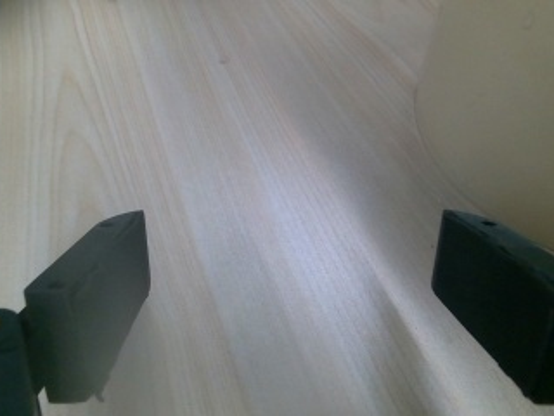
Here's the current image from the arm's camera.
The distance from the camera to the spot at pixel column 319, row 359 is 0.119 metres.
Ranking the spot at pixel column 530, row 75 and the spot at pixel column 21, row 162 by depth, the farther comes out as the spot at pixel column 21, row 162.
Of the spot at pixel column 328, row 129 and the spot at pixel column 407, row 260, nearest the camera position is the spot at pixel column 407, row 260.
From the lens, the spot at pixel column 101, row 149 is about 0.164 metres away.
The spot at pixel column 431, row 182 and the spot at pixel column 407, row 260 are 0.036 metres apart.
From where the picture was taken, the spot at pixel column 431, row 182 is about 0.152 metres away.
